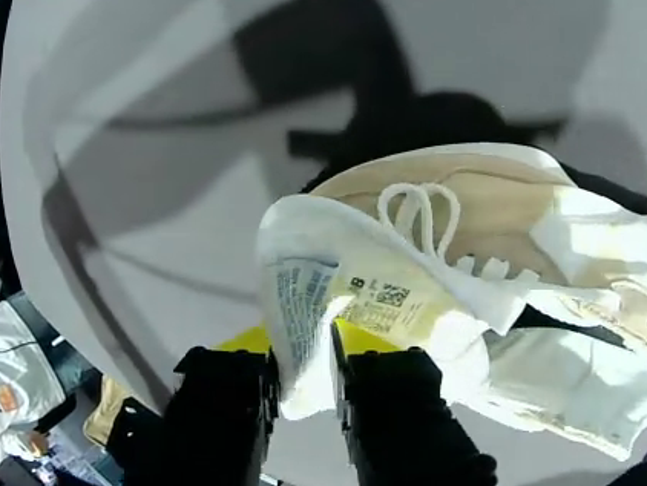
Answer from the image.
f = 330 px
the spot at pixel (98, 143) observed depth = 24.3 cm.
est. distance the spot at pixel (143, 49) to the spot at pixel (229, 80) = 9.7 cm.
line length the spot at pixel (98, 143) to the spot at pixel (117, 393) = 164.6 cm.
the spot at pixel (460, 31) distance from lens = 13.1 cm.
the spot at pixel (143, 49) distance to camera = 19.4 cm.
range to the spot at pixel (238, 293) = 23.6 cm.
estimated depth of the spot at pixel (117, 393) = 131.8 cm.
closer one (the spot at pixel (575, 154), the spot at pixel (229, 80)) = The spot at pixel (575, 154).
